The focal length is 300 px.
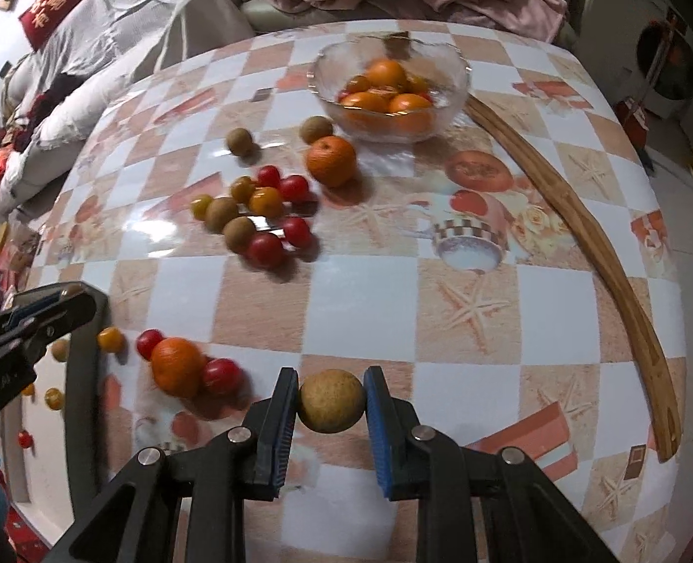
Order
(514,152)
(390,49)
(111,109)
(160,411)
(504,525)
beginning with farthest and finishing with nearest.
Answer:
(111,109)
(390,49)
(514,152)
(160,411)
(504,525)

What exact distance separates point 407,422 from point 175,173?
0.945 feet

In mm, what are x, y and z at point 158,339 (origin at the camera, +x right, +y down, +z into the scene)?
(-128, 38, 176)

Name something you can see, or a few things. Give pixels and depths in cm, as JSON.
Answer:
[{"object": "long curved wooden stick", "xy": [583, 241], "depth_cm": 15.9}, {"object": "tan round fruit", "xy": [332, 400], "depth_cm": 9.6}, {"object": "orange", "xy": [332, 160], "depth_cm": 18.5}]

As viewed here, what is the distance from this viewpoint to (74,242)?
25.1 cm

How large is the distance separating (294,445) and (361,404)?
82 millimetres

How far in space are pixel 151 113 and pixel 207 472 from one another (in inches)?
17.69

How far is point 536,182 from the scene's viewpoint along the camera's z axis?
183mm

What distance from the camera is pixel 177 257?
21.1cm

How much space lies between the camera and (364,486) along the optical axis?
140 millimetres

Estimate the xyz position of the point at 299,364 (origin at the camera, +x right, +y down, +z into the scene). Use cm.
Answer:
(-2.7, 4.8, 17.0)

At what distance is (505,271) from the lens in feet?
0.56

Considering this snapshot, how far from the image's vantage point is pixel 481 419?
0.14 metres

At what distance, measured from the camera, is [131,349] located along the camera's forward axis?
19.0 centimetres

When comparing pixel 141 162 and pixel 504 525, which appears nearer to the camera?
pixel 504 525

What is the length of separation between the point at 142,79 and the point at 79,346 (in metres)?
1.08

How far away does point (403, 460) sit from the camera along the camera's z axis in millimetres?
67

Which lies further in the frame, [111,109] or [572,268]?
[111,109]
